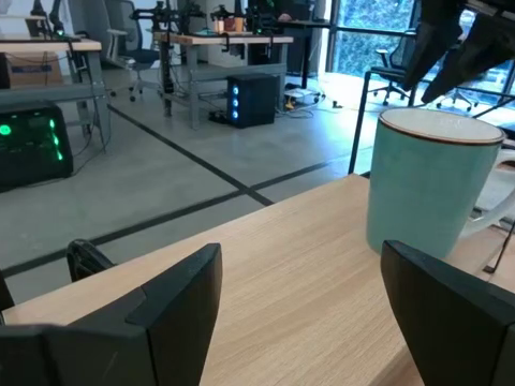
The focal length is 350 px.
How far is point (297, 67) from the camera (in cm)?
466.7
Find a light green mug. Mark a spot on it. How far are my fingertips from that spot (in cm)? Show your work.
Where the fingertips would meet: at (300, 257), depth: about 11.0 cm
Light green mug: at (438, 151), depth: about 26.7 cm
Ahead = object depth - fingertip depth = 26.7 - 11.0 = 15.7 cm
Right of the fingertips: about 12.1 cm
Down from the fingertips: about -5.4 cm
Total distance = sqrt(ahead^2 + right^2 + down^2) = sqrt(15.7^2 + 12.1^2 + (-5.4)^2) = 20.5 cm
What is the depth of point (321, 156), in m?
2.94
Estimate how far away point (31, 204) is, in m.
2.00
